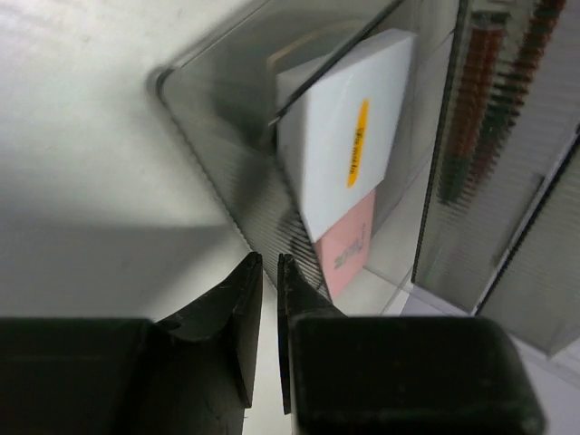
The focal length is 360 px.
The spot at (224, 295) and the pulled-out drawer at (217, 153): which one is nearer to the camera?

The spot at (224, 295)

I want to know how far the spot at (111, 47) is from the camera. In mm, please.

98 millimetres

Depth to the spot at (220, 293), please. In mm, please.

97 millimetres

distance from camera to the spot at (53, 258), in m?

0.110 metres

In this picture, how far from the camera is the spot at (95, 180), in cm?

11.0 centimetres

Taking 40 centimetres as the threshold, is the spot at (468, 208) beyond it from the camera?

No

